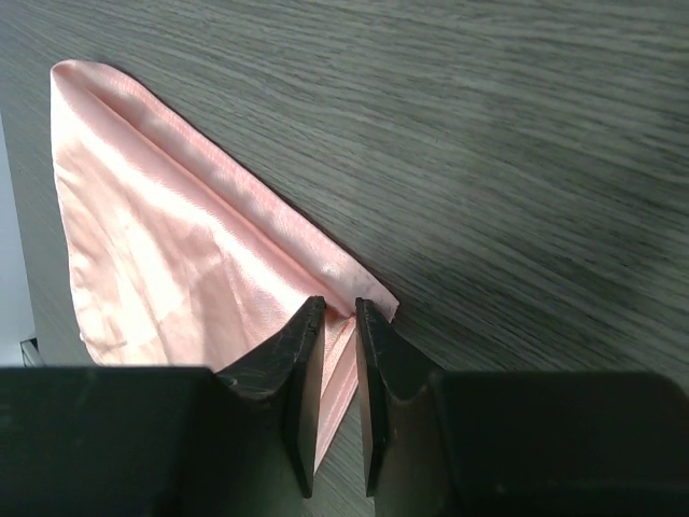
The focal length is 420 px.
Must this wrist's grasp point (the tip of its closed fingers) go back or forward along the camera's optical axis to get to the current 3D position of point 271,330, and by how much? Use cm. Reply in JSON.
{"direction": "forward", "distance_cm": 3.8}

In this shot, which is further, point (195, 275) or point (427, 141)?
point (195, 275)

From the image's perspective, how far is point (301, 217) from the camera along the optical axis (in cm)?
16.2

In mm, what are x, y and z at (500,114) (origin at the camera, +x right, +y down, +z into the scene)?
(39, -36, 107)

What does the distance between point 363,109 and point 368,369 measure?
85 millimetres

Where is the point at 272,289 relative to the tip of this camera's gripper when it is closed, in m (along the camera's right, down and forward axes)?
(-0.028, -0.005, 0.029)

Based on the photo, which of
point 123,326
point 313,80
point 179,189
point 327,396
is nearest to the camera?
point 313,80

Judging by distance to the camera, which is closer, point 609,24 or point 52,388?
point 52,388

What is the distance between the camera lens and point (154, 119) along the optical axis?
21.4 cm

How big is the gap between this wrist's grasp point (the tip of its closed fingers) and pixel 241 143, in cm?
8.2

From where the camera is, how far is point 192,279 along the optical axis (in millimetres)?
222

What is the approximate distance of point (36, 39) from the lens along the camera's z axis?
29.8 cm

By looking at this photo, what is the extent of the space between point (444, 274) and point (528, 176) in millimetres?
38

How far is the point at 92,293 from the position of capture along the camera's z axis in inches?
12.89

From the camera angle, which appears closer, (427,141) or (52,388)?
(52,388)

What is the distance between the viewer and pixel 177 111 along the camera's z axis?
0.202 m

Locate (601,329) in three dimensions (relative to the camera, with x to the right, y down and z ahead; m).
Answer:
(0.063, 0.018, 0.103)

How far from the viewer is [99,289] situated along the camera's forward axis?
318 millimetres

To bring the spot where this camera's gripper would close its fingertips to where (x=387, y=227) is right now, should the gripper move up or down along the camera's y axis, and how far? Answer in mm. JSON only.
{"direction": "up", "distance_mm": 28}

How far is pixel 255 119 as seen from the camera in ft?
0.548

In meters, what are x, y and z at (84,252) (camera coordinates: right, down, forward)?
(-0.197, -0.004, 0.315)

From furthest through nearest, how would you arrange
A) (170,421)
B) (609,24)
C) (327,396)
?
(327,396) → (609,24) → (170,421)

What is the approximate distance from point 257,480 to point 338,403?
0.120 metres

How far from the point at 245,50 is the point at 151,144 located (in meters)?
0.089

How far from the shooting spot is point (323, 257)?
16.0 cm

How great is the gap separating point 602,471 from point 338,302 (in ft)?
0.431

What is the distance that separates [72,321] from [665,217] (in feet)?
1.526
